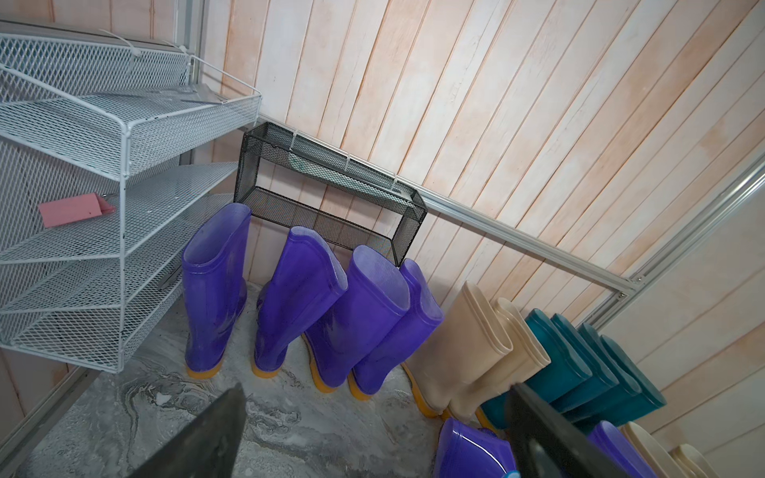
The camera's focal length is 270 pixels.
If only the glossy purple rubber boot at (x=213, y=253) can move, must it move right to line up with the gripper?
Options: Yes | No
Yes
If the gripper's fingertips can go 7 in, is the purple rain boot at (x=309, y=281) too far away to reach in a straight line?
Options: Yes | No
Yes
